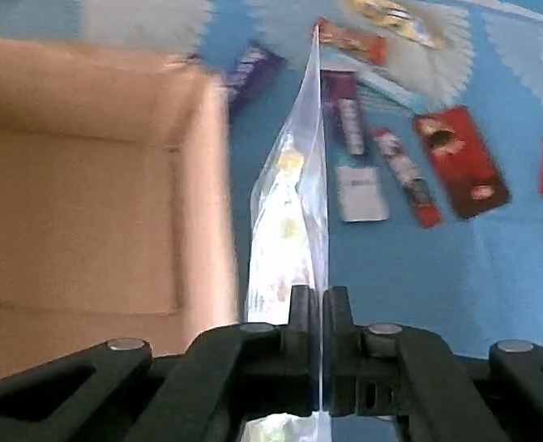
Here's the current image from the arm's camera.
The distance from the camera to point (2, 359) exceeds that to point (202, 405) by 0.28 m.
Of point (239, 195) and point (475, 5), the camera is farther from point (475, 5).
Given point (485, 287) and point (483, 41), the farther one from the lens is point (483, 41).
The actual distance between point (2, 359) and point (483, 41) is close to 0.60 m.
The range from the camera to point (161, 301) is 0.41 m.
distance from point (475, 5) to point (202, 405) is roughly 0.70 m
